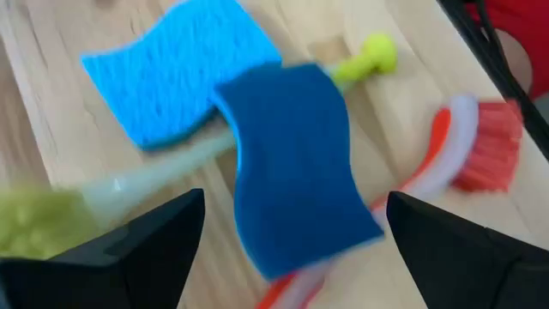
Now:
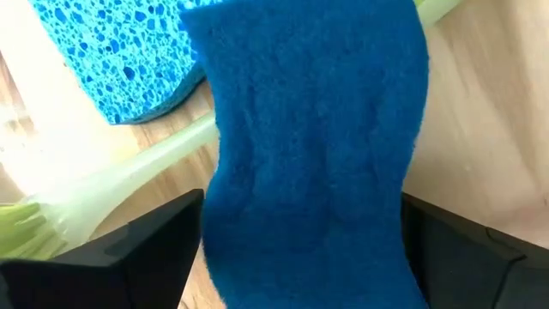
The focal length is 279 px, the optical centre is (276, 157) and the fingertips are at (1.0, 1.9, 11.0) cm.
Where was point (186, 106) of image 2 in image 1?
[190, 139]
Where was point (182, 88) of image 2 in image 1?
[196, 123]
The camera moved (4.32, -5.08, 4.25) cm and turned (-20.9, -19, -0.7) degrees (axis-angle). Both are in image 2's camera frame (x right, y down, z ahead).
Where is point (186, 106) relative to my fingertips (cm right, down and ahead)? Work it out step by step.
In image 1: (190, 139)
Lens distortion: small
Corrected for the turn = (190, 139) rotated by (20.9, 19, 0.7) degrees = (284, 31)
Parallax in x = 284 - 186 = 98 px
Pixels from centre = 284 - 276 = 8 px
Depth = (focal length * move right - pixels from centre * move ahead) / parallax = (279 * 4.32 - 8 * 4.25) / 98 = (1205.28 - 34) / 98 = 1171.28 / 98 = 12.0 cm
Right of the camera = (x - centre x) * depth / focal length = (186 - 276) * 12.0 / 279 = -3.9 cm
Down from the camera = (y - centre y) * depth / focal length = (106 - 157) * 12.0 / 279 = -2.2 cm
From the fingertips = (right, down, depth) - fingertips = (-3.9, -2.2, 12.0) - (1.0, 1.9, 11.0) = (-4.9, -4.1, 1.0) cm
If I closed now, would that point be between the fingertips? no
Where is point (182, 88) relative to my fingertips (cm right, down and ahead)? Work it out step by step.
In image 1: (196, 123)
Lens distortion: small
Corrected for the turn = (196, 123) rotated by (20.9, 19, 0.7) degrees = (289, 12)
Parallax in x = 289 - 182 = 107 px
Pixels from centre = 289 - 276 = 13 px
Depth = (focal length * move right - pixels from centre * move ahead) / parallax = (279 * 4.32 - 13 * 4.25) / 107 = (1205.28 - 55.25) / 107 = 1150.03 / 107 = 10.7 cm
Right of the camera = (x - centre x) * depth / focal length = (182 - 276) * 10.7 / 279 = -3.6 cm
Down from the camera = (y - centre y) * depth / focal length = (88 - 157) * 10.7 / 279 = -2.6 cm
From the fingertips = (right, down, depth) - fingertips = (-3.6, -2.6, 10.7) - (1.0, 1.9, 11.0) = (-4.6, -4.5, -0.3) cm
If I closed now, would that point be between the fingertips? no
